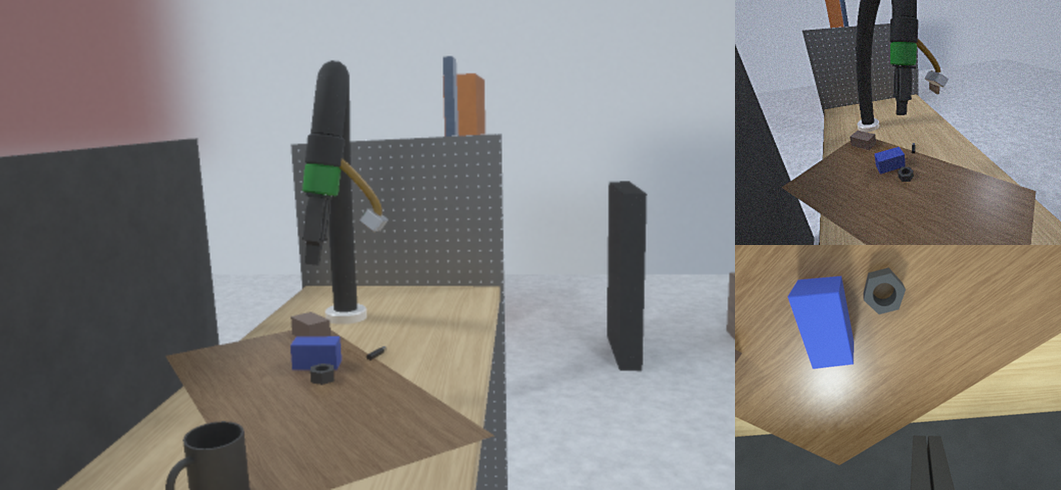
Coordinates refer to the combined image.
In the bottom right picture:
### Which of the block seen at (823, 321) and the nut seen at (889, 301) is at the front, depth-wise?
The block sits closer.

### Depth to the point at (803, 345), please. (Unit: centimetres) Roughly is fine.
It's roughly 29 centimetres from the lens.

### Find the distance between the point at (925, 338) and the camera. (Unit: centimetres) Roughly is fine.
Depth: 30 centimetres.

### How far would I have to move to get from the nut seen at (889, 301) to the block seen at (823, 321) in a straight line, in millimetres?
Close to 74 millimetres.

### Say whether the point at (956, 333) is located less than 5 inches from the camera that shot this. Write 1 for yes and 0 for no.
0

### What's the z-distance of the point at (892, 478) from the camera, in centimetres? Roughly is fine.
About 61 centimetres from the camera.

